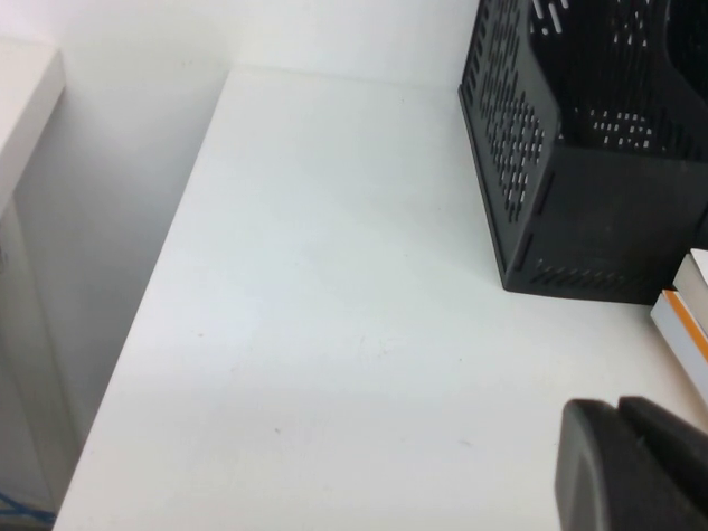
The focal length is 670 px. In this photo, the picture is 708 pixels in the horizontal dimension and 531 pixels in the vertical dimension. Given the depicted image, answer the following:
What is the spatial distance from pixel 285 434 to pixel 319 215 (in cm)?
16.5

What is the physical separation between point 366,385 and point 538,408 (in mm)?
83

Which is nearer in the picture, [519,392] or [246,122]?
[519,392]

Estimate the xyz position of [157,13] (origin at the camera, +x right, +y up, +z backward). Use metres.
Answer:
(-0.153, 0.196, -0.532)

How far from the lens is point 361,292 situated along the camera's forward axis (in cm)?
37.2

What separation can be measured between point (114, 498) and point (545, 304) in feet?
0.806

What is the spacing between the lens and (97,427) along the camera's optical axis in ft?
0.934

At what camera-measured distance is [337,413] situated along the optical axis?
307mm

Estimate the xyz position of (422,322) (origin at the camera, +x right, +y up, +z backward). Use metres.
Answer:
(0.036, -0.031, -0.360)

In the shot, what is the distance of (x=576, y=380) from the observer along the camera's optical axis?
0.343m

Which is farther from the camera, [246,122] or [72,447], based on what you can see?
[72,447]

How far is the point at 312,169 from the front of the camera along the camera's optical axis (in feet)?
1.512

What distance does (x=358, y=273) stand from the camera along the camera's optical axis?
1.261ft

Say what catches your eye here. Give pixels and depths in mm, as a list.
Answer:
- stand (587, 221): 361 mm
- white table (330, 332): 345 mm

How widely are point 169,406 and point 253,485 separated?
54 millimetres

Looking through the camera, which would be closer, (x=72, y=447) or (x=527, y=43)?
(x=527, y=43)

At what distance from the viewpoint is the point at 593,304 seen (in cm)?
39.1

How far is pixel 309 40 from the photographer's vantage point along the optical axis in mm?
551
